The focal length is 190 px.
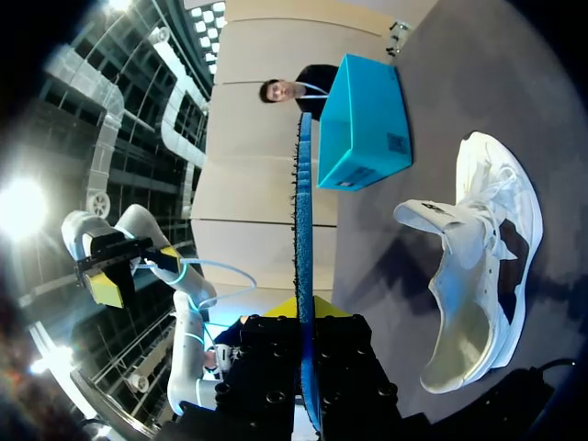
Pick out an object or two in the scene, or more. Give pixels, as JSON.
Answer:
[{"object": "shoe", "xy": [478, 277]}, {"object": "insole", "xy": [304, 229]}]

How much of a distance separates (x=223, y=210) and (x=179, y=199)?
5500 millimetres

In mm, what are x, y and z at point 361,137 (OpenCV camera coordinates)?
(103, -168, 330)

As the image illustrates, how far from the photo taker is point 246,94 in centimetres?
151.0

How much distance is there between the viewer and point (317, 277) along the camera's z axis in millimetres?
1912

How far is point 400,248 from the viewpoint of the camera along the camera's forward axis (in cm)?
39.4

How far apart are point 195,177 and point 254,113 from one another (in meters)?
5.42

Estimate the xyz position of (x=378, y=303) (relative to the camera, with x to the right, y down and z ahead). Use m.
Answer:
(0.189, 0.207, 0.463)

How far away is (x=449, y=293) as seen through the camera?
14.7 cm

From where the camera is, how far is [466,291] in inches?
5.64

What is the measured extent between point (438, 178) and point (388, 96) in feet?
0.75

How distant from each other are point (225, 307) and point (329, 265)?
121.5 cm

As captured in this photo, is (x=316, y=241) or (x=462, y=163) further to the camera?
(x=316, y=241)

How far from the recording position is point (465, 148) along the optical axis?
15.8 centimetres

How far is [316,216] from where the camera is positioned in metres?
1.71

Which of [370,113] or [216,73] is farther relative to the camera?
[216,73]

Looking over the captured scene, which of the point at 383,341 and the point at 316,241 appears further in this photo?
the point at 316,241

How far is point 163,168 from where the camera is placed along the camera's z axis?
454.4 centimetres
